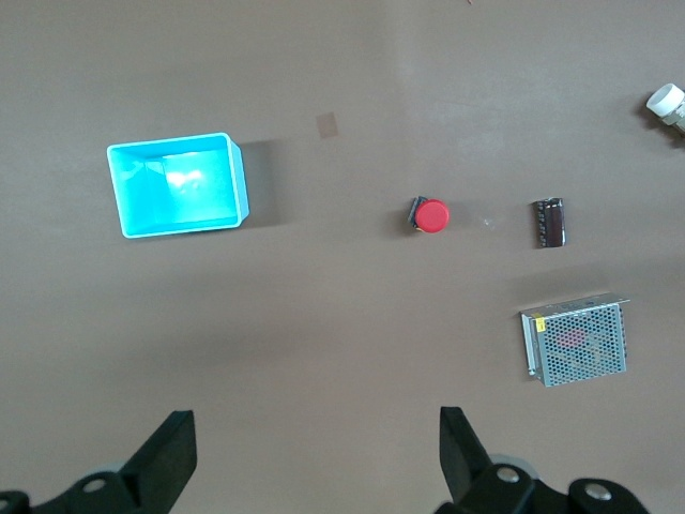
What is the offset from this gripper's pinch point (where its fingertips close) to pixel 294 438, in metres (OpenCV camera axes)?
(-0.065, 0.199, 0.446)

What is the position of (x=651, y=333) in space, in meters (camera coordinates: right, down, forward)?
(0.429, 0.101, 0.577)

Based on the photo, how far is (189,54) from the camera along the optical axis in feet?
1.714

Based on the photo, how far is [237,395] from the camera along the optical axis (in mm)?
600

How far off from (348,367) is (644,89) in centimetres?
53.2

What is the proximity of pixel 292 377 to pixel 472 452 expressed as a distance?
502 mm

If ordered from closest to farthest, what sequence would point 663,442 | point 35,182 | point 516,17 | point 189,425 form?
point 189,425, point 516,17, point 35,182, point 663,442

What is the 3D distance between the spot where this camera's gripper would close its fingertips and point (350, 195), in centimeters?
41.4

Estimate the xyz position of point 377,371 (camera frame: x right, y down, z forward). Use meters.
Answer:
(0.045, 0.156, 0.591)

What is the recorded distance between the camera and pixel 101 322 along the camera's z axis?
58.4 centimetres

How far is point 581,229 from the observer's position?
21.79 inches

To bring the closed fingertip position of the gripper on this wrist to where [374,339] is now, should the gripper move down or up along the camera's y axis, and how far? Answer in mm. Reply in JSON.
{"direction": "down", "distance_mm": 48}

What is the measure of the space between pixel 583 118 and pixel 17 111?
0.734m

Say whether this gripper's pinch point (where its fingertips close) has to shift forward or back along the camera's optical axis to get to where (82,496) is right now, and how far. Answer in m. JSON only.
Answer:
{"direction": "back", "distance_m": 0.065}

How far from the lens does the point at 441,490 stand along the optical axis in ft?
2.040

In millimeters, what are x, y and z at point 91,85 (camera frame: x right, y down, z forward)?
(-328, -228, 530)

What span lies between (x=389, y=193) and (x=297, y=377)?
0.289 m

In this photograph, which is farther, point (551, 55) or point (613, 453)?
point (613, 453)

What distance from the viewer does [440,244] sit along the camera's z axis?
55.9 centimetres

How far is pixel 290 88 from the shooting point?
0.528m

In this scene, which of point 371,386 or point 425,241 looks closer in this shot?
point 425,241

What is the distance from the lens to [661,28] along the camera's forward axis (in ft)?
1.676

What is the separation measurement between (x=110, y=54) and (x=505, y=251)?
0.574 metres

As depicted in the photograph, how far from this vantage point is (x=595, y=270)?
56.3 centimetres

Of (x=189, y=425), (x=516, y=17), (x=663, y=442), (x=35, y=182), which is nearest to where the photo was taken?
(x=189, y=425)

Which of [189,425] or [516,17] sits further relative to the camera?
[516,17]

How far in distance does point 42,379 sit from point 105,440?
0.419 feet
